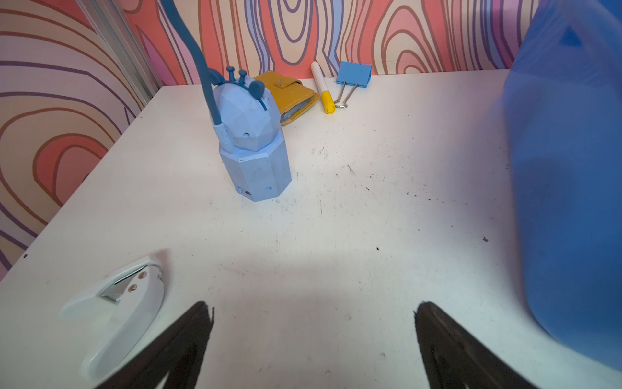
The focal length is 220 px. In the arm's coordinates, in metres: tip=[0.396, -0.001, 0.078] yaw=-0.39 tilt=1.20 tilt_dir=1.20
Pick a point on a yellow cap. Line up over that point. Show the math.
Yellow cap: pixel (327, 99)
Spot straight below the gripper: (317, 344)
Error right in the image ≈ 0.020 m
Error up in the image ≈ 0.268 m
Image right, in the arm's axes = (cos(yaw), sin(yaw)) = (cos(-0.39), sin(-0.39)) = (0.925, -0.380)
Image up, in the arm's axes = (-sin(yaw), cos(yaw)) = (0.380, 0.925)
Move = error right · image right + error up · image up = 0.020 · (0.925, -0.380) + 0.268 · (0.380, 0.925) = (0.120, 0.240) m
Goal = tip + move = (0.396, -0.001) + (0.120, 0.240) = (0.516, 0.239) m
Distance to move = √(0.120² + 0.240²) = 0.268 m
Lined up to begin with (within 0.02 m)? 0.268 ≥ 0.02, so no
